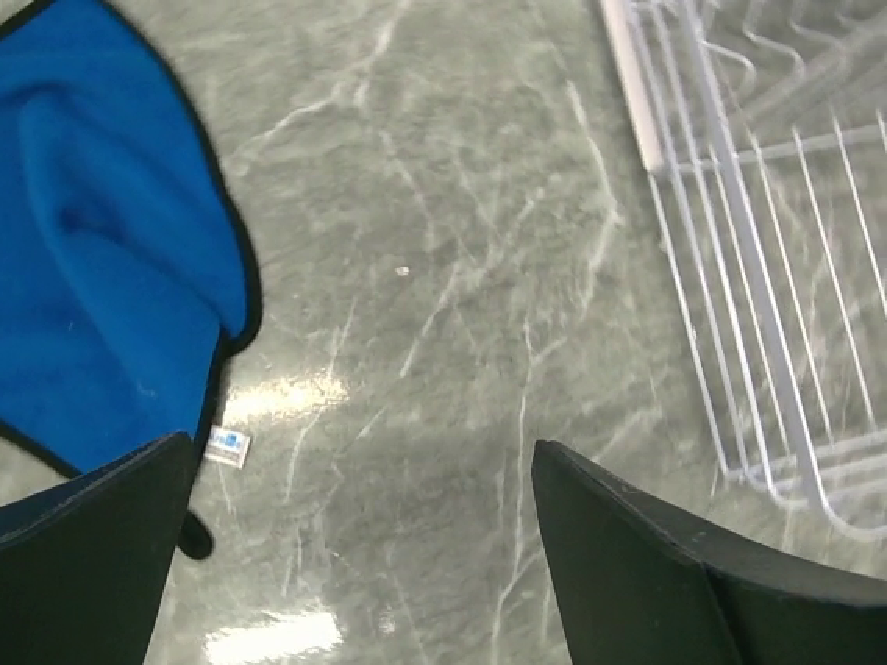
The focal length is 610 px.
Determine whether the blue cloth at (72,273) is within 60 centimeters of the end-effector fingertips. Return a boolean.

true

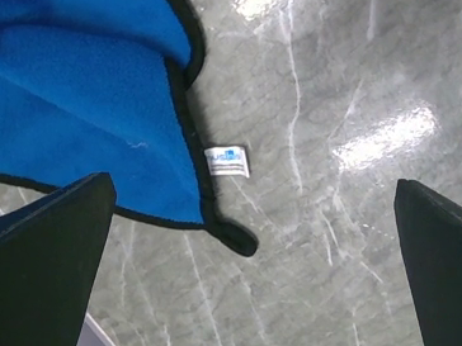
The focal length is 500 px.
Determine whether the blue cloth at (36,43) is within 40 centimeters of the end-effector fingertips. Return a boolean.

true

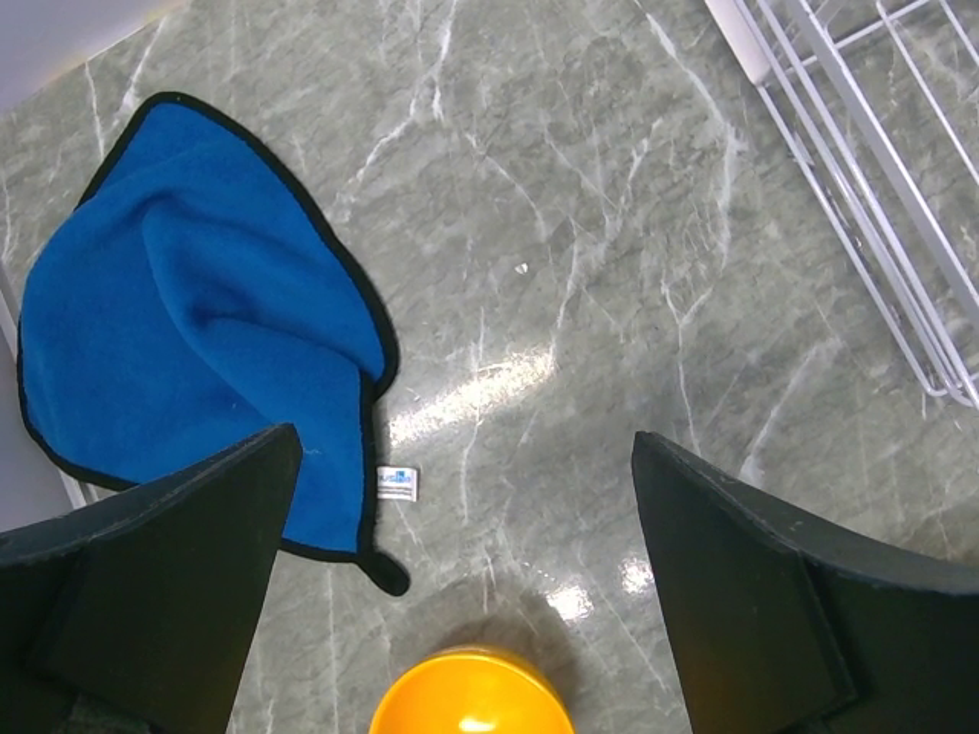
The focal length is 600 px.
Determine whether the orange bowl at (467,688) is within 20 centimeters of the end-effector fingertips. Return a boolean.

false

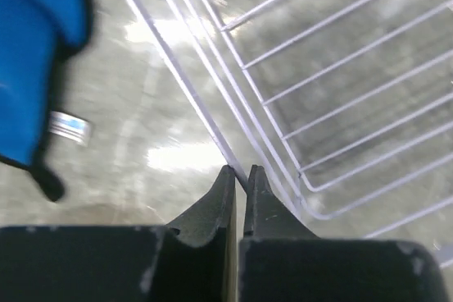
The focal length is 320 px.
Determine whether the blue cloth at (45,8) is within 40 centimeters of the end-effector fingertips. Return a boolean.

true

